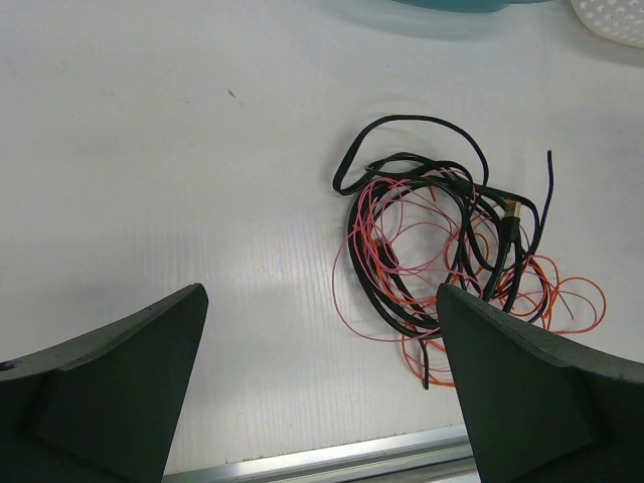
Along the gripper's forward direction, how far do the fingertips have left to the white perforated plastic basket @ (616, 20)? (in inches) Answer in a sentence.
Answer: To be level with the white perforated plastic basket @ (616, 20), the gripper must still advance 12.3 in.
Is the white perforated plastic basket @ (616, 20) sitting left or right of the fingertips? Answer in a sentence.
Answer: With respect to the fingers, the white perforated plastic basket @ (616, 20) is located on the right.
